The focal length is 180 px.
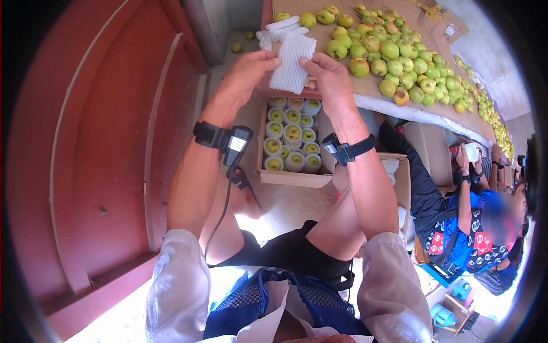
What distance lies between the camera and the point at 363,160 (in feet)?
0.882

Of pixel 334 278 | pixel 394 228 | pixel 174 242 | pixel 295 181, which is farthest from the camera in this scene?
pixel 295 181

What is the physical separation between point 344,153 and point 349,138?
0.096ft

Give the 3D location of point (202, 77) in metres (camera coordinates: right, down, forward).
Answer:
(-0.372, -0.532, 0.770)

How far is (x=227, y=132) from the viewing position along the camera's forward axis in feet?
0.893

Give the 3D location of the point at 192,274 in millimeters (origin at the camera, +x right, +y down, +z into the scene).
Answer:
(-122, 148, 219)

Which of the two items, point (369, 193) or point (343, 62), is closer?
point (369, 193)

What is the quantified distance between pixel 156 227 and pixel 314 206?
66.6 centimetres

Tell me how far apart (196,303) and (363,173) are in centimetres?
33.7

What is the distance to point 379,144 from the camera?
0.790 m

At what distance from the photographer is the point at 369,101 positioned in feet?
1.370

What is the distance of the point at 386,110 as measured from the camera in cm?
42.3

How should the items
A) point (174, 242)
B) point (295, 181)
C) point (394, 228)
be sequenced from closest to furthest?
point (174, 242)
point (394, 228)
point (295, 181)

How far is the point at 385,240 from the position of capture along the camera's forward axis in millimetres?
252

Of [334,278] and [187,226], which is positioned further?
[334,278]

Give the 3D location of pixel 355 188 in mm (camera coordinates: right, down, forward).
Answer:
(154, 20, 300)

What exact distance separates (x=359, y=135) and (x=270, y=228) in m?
0.637

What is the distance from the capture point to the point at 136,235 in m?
0.348

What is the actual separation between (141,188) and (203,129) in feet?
1.016

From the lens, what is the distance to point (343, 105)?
244 mm

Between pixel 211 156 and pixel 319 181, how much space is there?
0.415m

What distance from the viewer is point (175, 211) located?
0.267m

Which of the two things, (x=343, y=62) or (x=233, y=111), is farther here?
(x=343, y=62)
